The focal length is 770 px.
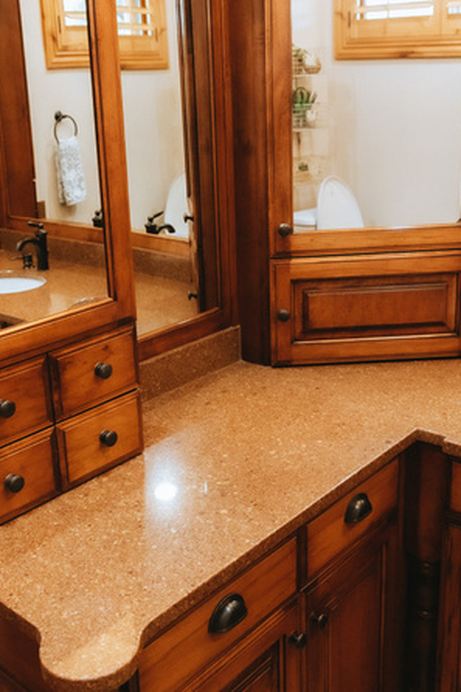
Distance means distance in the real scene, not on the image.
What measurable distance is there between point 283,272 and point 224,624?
1.00 meters

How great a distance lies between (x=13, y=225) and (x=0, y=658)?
2.53 feet

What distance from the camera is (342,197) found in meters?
2.04

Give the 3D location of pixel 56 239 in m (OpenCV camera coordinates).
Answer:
(-0.34, -0.21, 1.49)

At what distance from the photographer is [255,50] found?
1.91 meters

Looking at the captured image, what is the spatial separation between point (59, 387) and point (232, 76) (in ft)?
3.24

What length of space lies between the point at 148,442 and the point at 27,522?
0.37 metres

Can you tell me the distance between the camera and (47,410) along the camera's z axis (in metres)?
1.45

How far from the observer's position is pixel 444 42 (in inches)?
75.7

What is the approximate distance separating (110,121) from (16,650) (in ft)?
3.15

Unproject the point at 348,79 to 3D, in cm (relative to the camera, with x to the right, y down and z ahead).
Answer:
(30, -69, 196)

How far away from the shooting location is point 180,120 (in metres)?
1.92

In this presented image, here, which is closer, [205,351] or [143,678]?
[143,678]

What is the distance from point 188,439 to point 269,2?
3.55 ft

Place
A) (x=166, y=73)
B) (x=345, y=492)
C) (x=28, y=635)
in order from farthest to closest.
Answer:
(x=166, y=73) → (x=345, y=492) → (x=28, y=635)

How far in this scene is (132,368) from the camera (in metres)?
1.62

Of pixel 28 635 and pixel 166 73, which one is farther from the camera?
pixel 166 73

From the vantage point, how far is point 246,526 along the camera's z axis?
4.59 feet

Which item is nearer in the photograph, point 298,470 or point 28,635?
point 28,635

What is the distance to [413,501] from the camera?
1.85m

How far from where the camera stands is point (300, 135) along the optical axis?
199 centimetres

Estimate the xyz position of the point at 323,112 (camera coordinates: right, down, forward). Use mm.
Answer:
(242, -609, 1982)

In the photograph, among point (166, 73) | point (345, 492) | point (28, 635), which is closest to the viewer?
point (28, 635)
